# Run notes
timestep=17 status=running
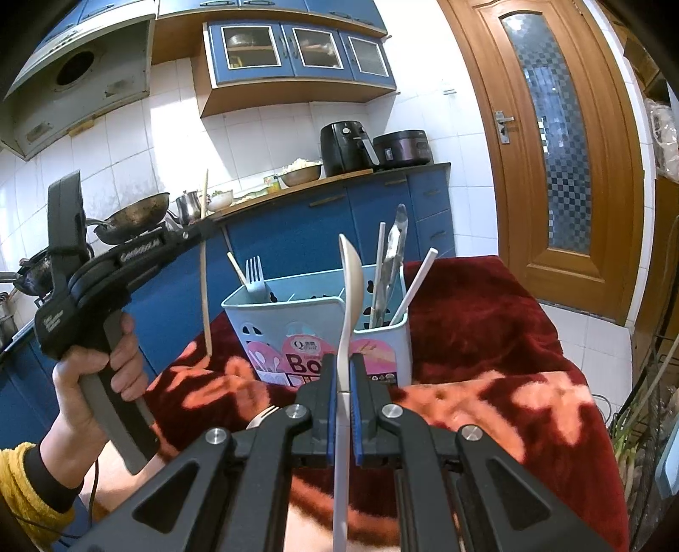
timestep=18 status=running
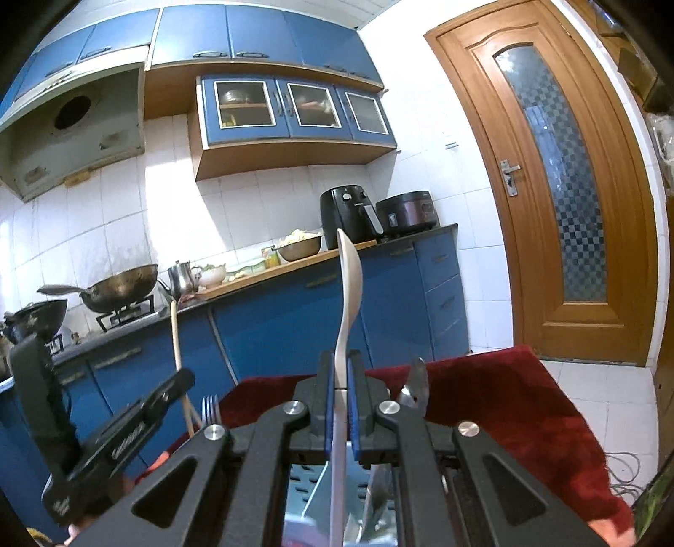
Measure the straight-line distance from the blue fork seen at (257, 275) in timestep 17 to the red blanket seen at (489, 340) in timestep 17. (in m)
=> approx. 0.29 metres
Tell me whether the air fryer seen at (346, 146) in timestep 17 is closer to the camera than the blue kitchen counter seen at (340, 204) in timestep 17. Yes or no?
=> no
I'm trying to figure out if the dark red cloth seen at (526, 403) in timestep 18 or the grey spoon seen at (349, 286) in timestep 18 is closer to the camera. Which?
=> the grey spoon
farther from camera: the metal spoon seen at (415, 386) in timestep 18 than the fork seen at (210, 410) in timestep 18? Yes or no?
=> no
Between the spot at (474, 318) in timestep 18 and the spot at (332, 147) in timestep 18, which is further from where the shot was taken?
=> the spot at (474, 318) in timestep 18
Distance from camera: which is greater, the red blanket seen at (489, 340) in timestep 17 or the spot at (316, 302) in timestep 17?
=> the red blanket seen at (489, 340) in timestep 17
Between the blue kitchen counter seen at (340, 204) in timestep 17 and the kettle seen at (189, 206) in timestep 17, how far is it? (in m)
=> approx. 0.63 metres
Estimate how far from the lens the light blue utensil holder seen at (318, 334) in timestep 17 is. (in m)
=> approx. 0.24 metres
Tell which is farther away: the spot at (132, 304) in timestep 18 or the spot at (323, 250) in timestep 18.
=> the spot at (323, 250) in timestep 18
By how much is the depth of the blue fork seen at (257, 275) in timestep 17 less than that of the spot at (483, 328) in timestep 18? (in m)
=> 1.01 metres
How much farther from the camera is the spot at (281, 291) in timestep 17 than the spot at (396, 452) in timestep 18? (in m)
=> 0.24 metres
